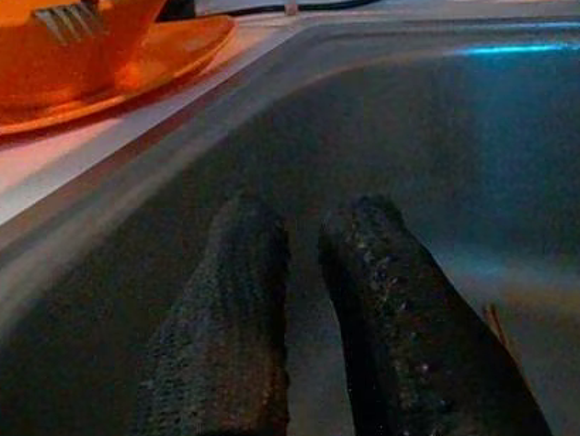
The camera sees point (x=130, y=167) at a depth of 247 mm.
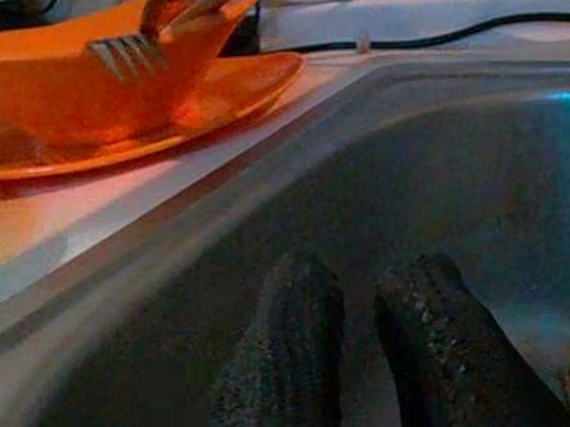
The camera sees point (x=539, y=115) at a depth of 317 mm.
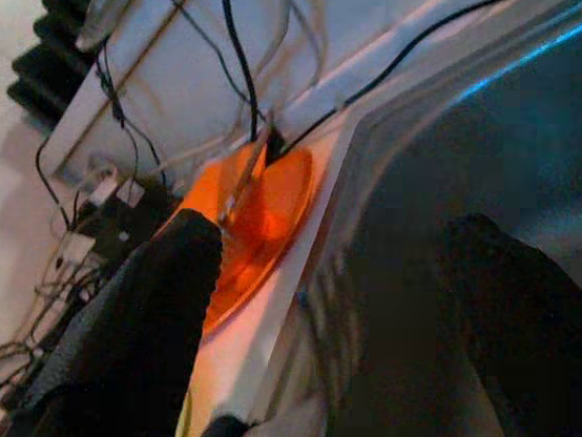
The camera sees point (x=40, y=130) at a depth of 804 mm.
